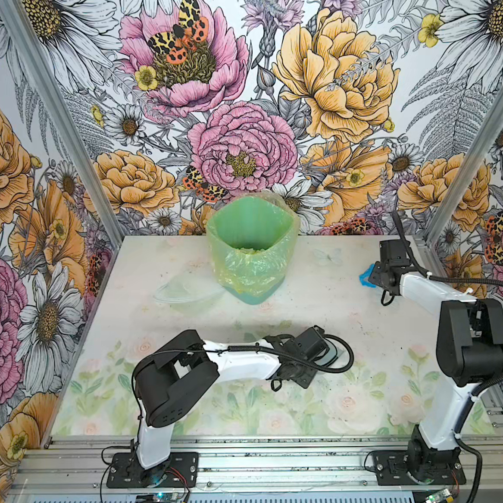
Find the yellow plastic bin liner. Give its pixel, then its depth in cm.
(252, 238), 107.3 cm
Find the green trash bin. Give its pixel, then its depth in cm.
(253, 238), 107.2 cm
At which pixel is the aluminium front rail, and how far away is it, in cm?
(235, 467), 76.4 cm
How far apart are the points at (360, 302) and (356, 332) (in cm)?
12.7
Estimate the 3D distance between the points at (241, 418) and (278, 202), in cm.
59.6
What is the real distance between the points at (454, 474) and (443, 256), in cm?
73.4
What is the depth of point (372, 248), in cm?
122.7
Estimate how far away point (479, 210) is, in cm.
102.1
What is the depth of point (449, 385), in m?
0.568
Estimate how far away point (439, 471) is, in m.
0.693
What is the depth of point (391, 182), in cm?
109.9
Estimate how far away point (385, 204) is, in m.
1.165
